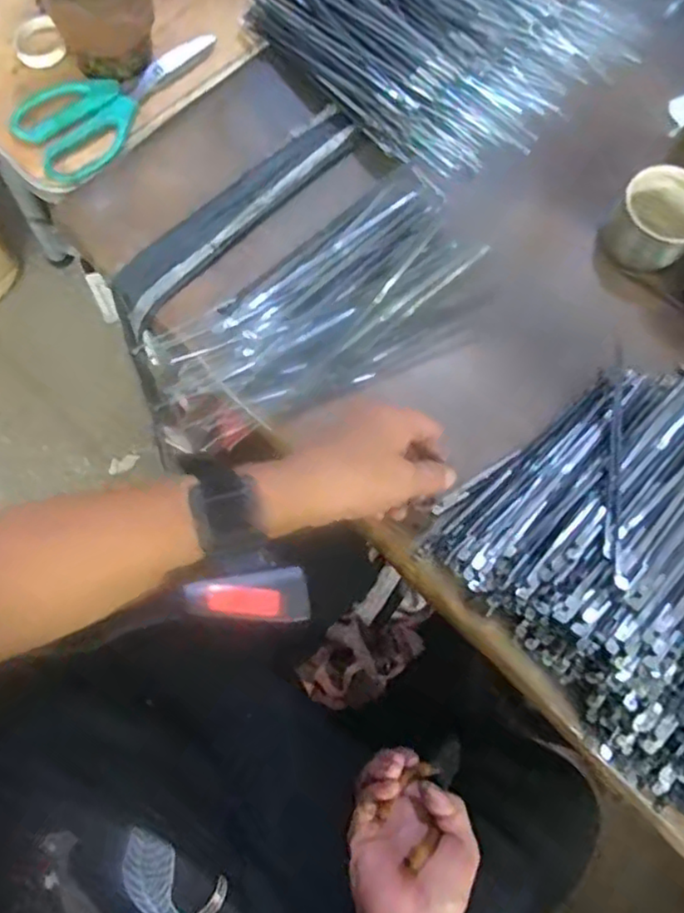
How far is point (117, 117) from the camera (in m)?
0.563
